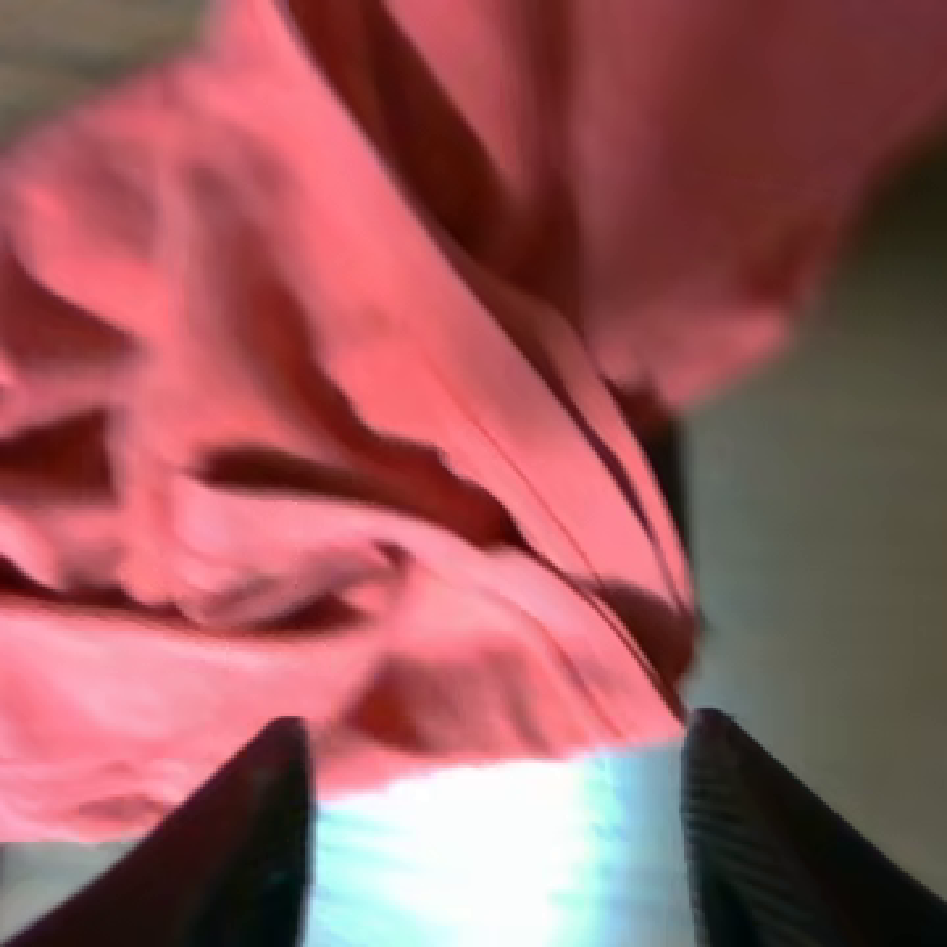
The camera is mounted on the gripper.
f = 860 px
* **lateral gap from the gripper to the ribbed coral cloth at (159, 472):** 0.054 meters to the left
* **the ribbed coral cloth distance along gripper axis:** 0.053 meters
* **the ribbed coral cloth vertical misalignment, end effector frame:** 0.013 meters up
